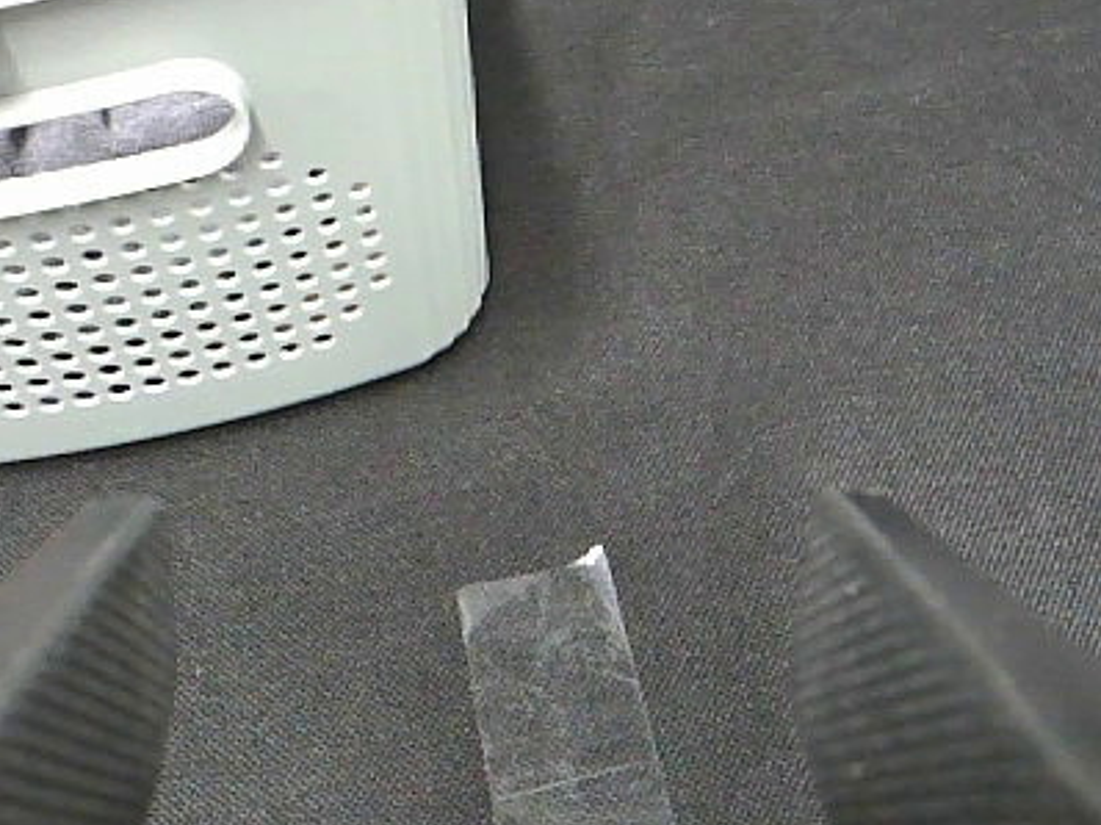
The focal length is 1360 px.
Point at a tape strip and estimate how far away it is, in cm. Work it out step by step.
Location: (574, 751)
Edges: (491, 790), (655, 750)
Span in pixels = √((655 − 491)² + (790 − 750)²) = 169 px
True span ≈ 4.3 cm
Distance = focal length × true span ÷ span in pixels = 1360 × 4.3 ÷ 169 = 34.6 cm
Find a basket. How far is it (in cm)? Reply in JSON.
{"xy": [156, 297], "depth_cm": 37.6}
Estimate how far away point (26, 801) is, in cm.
8.6
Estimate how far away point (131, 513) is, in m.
0.109
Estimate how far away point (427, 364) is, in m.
0.441
